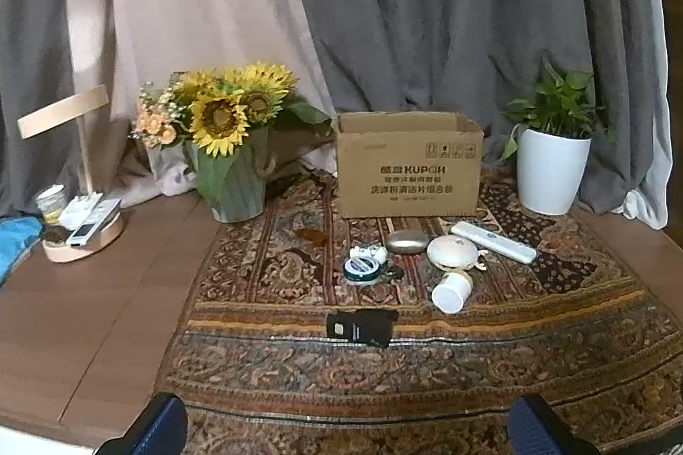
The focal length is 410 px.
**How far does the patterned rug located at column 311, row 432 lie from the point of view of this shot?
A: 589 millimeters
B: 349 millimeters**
B

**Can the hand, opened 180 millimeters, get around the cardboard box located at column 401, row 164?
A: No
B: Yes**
A

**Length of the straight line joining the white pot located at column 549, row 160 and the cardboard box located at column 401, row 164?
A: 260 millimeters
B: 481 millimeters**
A

